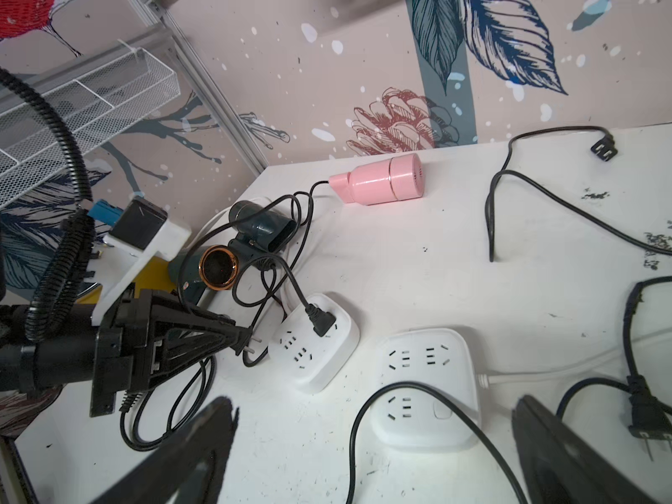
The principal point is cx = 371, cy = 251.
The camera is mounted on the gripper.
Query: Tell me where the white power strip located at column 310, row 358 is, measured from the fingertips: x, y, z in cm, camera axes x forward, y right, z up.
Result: (23.3, -7.4, -6.7)
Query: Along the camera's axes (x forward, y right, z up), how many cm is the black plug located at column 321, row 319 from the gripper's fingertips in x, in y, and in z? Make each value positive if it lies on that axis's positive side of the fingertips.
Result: (24.9, -6.4, -2.9)
